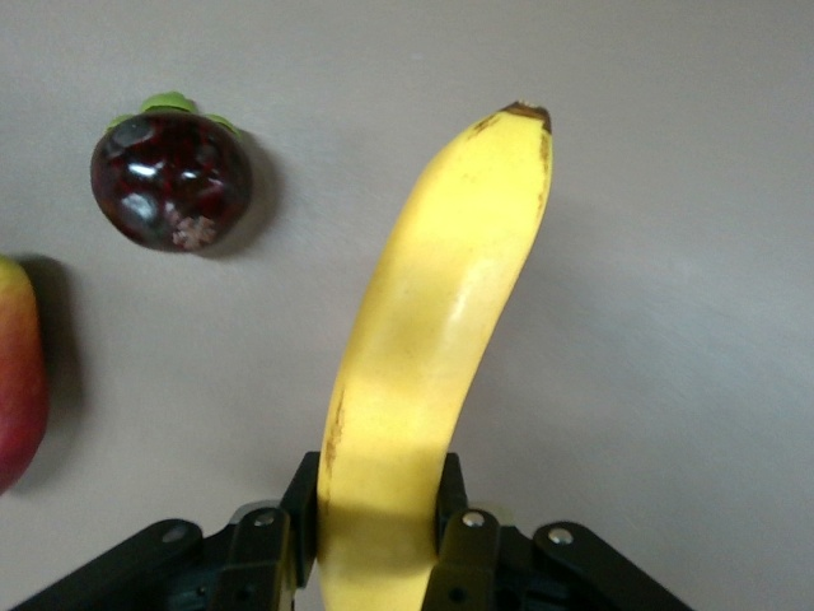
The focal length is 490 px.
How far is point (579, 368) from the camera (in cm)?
24.7
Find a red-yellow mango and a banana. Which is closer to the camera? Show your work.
Red-yellow mango: at (14, 382), depth ≈ 21.1 cm
Banana: at (439, 292), depth ≈ 11.4 cm
Comparison: 11.4 < 21.1
Closer to the camera: banana
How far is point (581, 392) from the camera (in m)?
0.249
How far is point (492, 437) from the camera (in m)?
0.252
